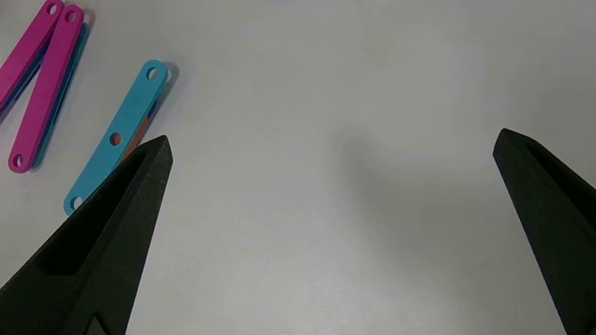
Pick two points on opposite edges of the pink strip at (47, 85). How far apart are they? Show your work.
Real span ≈ 12.8 cm
Edge pixels: (17, 172), (76, 6)
Apparent span = √((76 − 17)² + (172 − 6)²) = 176 px
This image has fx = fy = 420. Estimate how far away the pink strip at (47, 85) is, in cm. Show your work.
Distance from the camera = focal length × real span ÷ apparent span = 420 × 12.8 ÷ 176 = 30.5 cm
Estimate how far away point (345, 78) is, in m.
0.256
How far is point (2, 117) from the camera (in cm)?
32.6
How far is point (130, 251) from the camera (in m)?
0.093
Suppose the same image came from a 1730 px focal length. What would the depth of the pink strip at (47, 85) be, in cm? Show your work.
Distance from the camera = focal length × real span ÷ apparent span = 1730 × 12.8 ÷ 176 = 125.8 cm
